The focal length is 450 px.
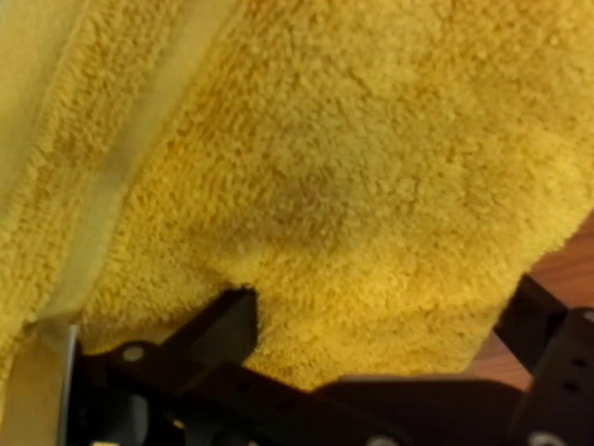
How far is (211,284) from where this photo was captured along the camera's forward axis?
0.130 metres

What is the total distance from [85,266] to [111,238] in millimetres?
10

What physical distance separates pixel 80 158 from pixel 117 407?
0.190 ft

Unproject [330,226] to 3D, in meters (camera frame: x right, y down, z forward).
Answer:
(0.009, 0.001, 0.125)

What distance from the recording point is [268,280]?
132mm

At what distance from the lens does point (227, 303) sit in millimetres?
125

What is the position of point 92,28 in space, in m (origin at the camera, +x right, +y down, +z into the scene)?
(-0.044, -0.042, 0.097)

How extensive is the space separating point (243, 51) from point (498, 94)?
66 mm

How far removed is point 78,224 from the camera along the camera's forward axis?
0.372 feet

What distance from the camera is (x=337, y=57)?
10.6cm

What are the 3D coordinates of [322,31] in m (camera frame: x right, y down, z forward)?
(0.006, -0.044, 0.104)

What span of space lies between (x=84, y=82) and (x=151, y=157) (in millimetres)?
24

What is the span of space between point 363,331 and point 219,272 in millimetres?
46

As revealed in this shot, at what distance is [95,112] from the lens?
0.104 metres

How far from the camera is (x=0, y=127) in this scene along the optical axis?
0.106 m

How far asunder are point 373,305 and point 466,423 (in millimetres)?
50

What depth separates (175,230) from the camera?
0.402ft

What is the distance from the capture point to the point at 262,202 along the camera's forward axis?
4.84 inches
